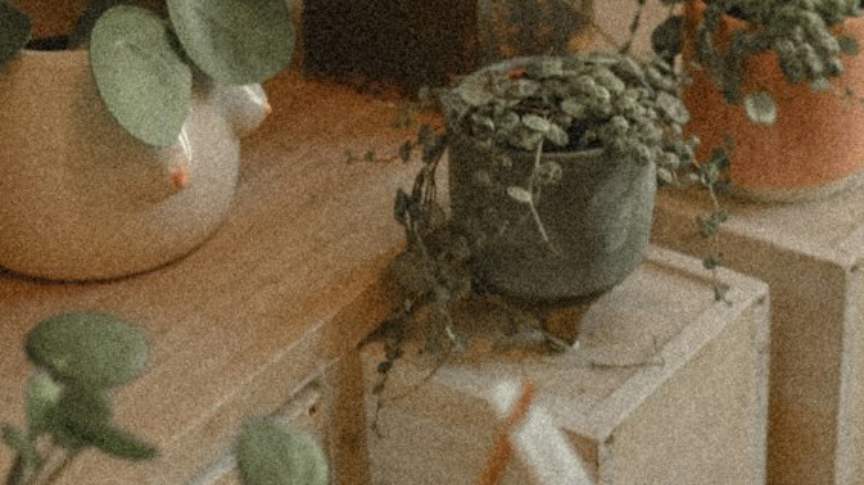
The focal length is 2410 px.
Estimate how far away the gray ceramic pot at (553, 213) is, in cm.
128.5
